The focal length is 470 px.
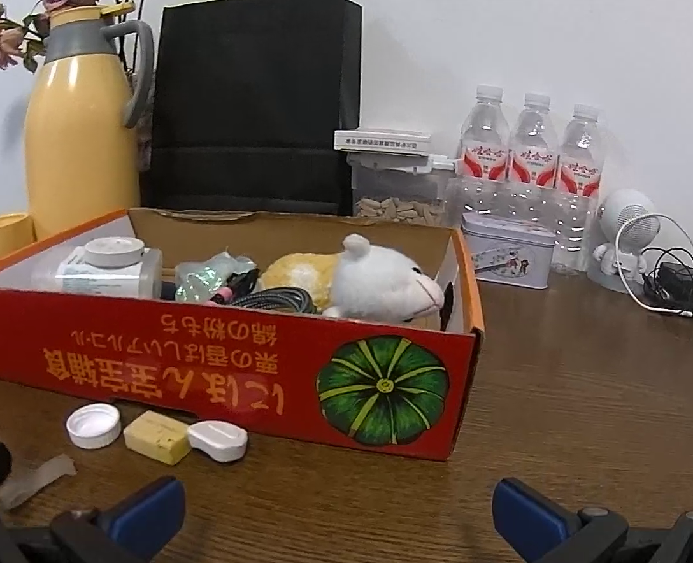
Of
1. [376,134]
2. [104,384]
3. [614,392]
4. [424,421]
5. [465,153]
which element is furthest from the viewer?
[465,153]

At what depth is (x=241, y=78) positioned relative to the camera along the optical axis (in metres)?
0.53

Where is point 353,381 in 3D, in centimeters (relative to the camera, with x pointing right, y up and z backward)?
(0.3, -4.5, -20.9)

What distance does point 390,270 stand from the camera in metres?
0.25

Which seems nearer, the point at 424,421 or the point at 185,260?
the point at 424,421

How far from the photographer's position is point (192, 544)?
15.9 centimetres

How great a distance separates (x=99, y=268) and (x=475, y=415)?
245 millimetres

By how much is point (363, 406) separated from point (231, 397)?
0.07 meters

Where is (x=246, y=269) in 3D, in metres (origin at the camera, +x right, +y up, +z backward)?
(-0.072, 0.010, -0.340)

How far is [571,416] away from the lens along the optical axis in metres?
0.26

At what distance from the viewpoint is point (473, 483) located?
8.06 inches

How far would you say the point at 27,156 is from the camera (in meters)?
0.44

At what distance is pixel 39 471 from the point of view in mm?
181

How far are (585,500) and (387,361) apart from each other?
0.399ft

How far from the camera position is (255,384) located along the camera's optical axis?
21.9 centimetres

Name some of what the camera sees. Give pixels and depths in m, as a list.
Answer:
- small white case (219,442): 0.203 m
- white cap (93,426): 0.211 m
- plush toy (372,283): 0.252 m
- crumpled wrapper (37,480): 0.176 m
- tin (509,251): 0.497 m
- yellow block (157,435): 0.205 m

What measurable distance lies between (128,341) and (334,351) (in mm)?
107

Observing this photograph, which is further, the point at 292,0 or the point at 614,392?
the point at 292,0
